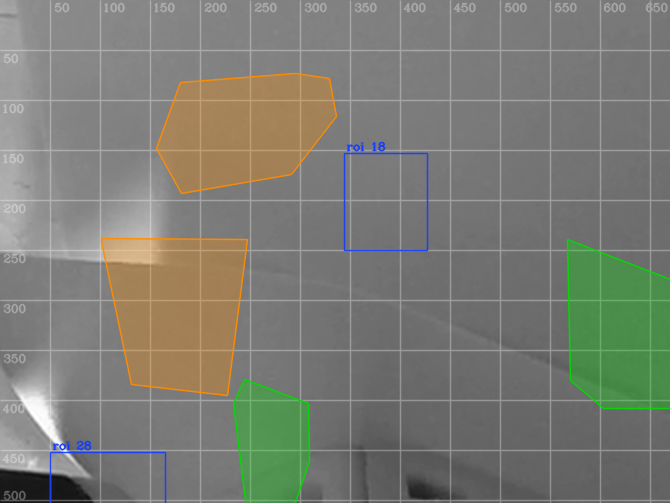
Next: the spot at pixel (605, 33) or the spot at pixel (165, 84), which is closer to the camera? The spot at pixel (605, 33).
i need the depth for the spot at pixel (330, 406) 95 mm.
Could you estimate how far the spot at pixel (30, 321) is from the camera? 123 mm.
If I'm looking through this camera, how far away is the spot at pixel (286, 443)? 102 mm.
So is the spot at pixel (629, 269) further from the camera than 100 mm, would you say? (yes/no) No.
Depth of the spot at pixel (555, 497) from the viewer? 78 mm.
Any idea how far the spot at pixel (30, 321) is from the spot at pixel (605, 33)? 90 mm.
